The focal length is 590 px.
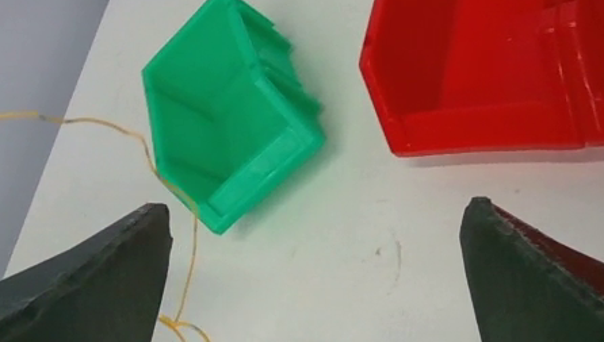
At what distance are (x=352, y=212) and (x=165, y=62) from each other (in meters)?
0.24

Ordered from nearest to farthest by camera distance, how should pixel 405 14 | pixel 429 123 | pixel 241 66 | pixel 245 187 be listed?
pixel 429 123 < pixel 405 14 < pixel 245 187 < pixel 241 66

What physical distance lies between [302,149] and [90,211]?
0.37 meters

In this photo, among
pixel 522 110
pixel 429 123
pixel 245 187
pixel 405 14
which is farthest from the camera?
pixel 245 187

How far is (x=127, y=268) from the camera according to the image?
4.63 inches

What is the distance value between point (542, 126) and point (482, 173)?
6.3cm

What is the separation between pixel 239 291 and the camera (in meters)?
0.47

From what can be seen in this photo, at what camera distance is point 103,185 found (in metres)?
0.69

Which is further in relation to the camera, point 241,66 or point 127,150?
point 127,150

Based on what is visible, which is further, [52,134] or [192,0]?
[52,134]

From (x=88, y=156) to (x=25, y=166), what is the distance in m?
0.17

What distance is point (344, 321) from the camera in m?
0.39

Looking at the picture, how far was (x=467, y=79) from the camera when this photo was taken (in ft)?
1.29

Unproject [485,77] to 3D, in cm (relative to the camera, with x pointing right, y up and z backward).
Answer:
(12.2, 6.2, -38.3)

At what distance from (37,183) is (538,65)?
751 millimetres

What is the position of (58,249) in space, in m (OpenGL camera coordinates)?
(-0.288, -0.093, -0.708)

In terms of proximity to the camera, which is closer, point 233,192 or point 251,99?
point 233,192

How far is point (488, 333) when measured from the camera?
128 millimetres

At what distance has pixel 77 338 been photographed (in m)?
0.09

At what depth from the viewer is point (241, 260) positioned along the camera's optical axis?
0.48 m

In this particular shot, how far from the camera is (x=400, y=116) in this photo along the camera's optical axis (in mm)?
367

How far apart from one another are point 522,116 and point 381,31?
10.5 centimetres

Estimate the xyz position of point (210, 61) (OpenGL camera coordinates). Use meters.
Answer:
(-0.086, 0.104, -0.553)
